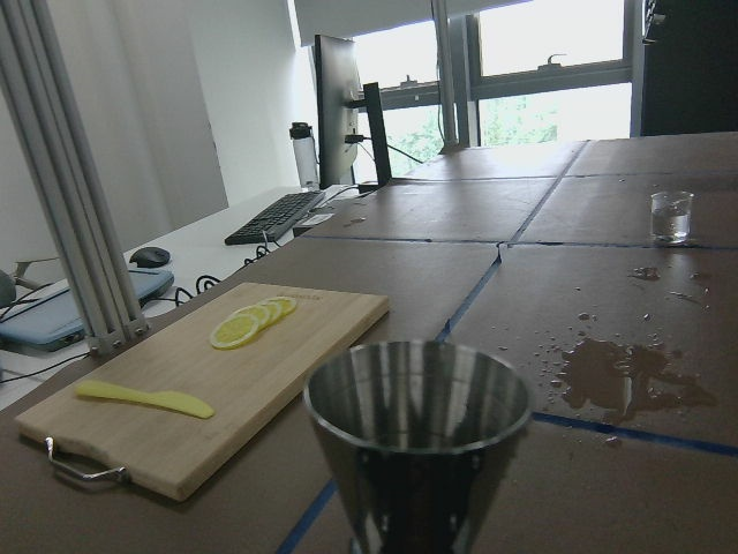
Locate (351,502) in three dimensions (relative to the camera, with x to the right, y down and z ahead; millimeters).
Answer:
(-7, 83, 199)

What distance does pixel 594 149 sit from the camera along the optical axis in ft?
4.309

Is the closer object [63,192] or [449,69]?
[63,192]

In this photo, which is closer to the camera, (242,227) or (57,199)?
(57,199)

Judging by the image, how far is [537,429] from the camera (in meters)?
0.418

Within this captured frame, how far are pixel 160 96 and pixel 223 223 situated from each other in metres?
1.247

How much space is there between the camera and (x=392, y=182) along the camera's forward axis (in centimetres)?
130.7

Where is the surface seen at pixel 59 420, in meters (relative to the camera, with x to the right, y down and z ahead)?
(-0.289, 0.131, 0.498)

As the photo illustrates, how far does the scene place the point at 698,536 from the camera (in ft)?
1.028

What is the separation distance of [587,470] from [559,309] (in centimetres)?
24.8

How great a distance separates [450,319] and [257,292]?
26.8cm

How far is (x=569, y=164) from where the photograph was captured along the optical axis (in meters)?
1.215

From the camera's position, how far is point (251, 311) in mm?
638

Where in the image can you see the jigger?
[418,427]

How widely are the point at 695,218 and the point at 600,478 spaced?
576 mm

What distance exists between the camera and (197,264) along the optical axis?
1.259 m

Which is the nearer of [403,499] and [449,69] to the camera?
[403,499]

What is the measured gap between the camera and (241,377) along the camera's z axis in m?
0.523
